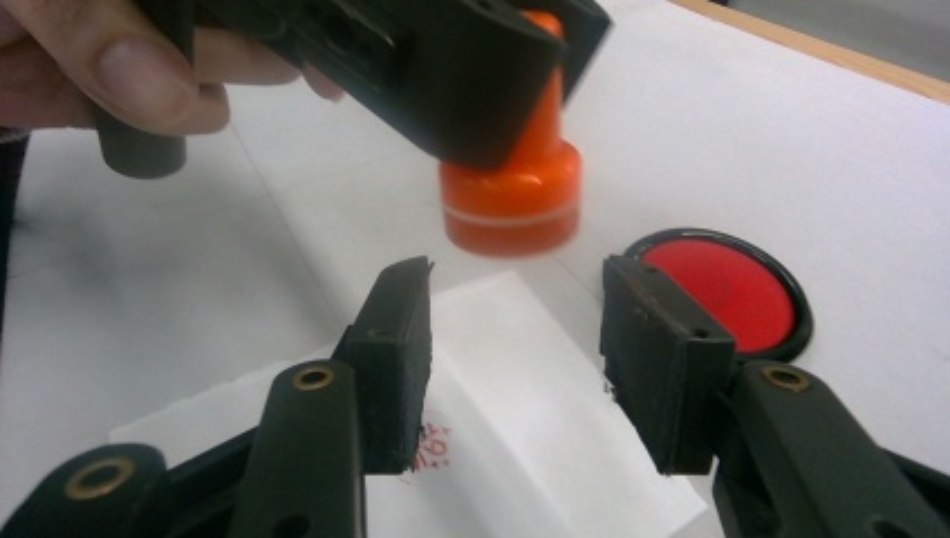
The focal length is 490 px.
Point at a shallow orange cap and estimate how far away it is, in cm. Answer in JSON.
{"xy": [509, 205], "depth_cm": 8.1}
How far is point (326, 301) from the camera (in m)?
0.190
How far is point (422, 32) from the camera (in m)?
0.067
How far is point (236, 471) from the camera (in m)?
0.064
